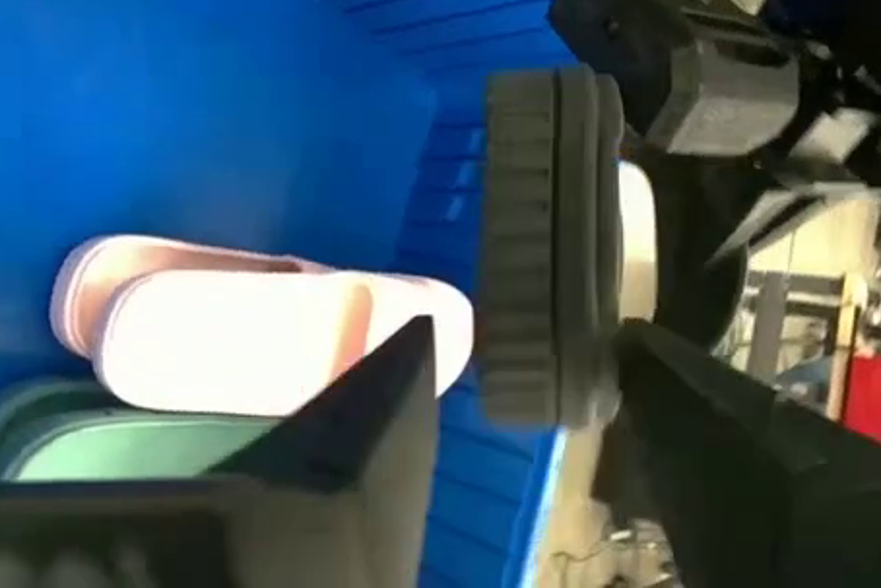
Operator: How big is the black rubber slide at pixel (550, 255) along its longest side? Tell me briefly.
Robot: 2.4 inches or so.
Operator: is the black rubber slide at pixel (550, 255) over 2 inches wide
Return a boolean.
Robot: false
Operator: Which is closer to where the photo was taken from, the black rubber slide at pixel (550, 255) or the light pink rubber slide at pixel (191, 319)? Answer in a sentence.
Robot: That would be the black rubber slide.
